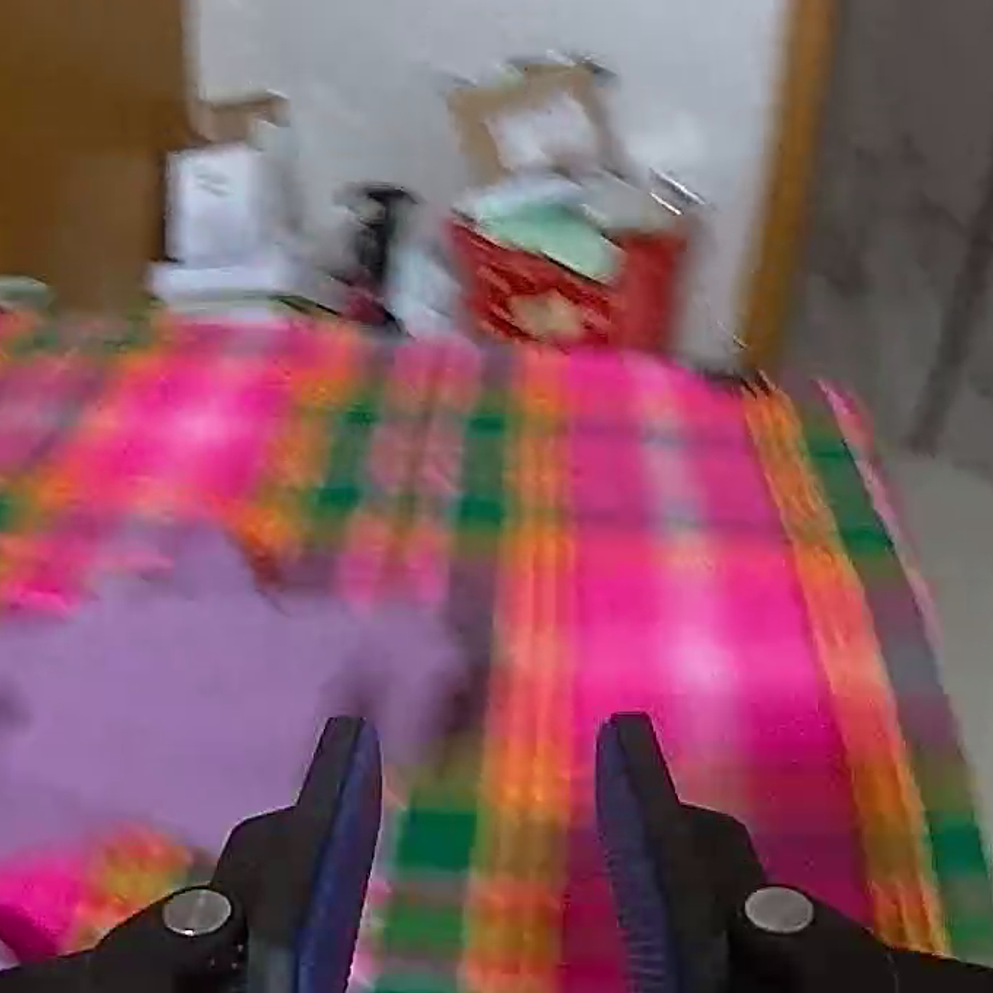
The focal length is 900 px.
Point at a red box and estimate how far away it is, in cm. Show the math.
Position in the image: (519, 293)
Edges: (461, 277), (676, 293)
Size in the image = sqrt((676 - 461)**2 + (293 - 277)**2) = 216 px
True size ~ 30.3 cm
Distance = focal length * true size / size in the image = 900 * 30.3 / 216 = 126.2 cm
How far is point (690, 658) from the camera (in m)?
0.397
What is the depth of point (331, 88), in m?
1.344
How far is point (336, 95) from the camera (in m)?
1.349
